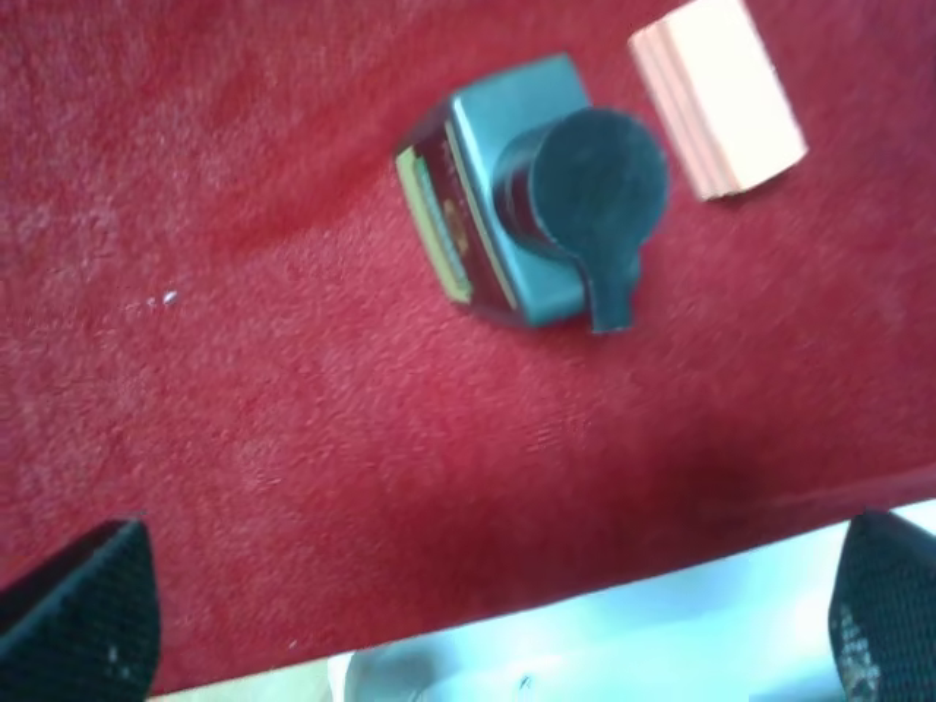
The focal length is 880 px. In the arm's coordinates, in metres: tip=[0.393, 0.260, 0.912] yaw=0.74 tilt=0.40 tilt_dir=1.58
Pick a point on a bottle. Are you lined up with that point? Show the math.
Bottle: at (534, 198)
Going straight down, the gripper lands at: (332, 386)
Gap right in the image ≈ 0.028 m
Gap up in the image ≈ 0.056 m
Image right, in the arm's axes = (cos(yaw), sin(yaw)) = (cos(0.74), sin(0.74)) = (0.738, 0.674)
Image up, in the arm's axes = (-sin(yaw), cos(yaw)) = (-0.674, 0.738)
Move = gap right × image right + gap up × image up = 0.028 × (0.738, 0.674) + 0.056 × (-0.674, 0.738) = (-0.017, 0.060) m
Goal = tip + move = (0.393, 0.260) + (-0.017, 0.060) = (0.376, 0.320) m
Length of the move = √((-0.017)² + 0.060²) = 0.062 m
Lined up (within 0.02 m)? 0.062 ≥ 0.02, so no
